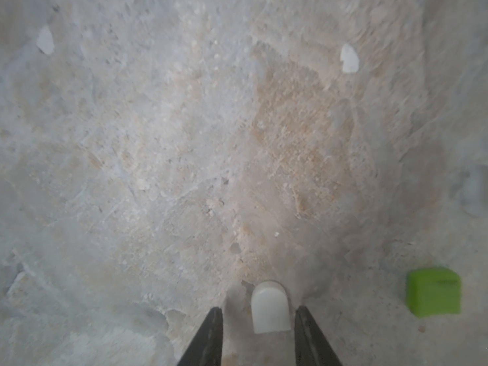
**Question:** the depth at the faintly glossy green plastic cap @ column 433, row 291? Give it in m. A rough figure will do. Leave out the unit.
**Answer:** 0.09

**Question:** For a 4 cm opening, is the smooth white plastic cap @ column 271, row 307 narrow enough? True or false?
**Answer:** true

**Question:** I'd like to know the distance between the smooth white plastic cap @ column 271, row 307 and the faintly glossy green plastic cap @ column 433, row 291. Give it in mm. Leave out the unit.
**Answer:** 70

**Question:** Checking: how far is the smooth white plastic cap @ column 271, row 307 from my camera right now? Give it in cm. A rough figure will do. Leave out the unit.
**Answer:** 10

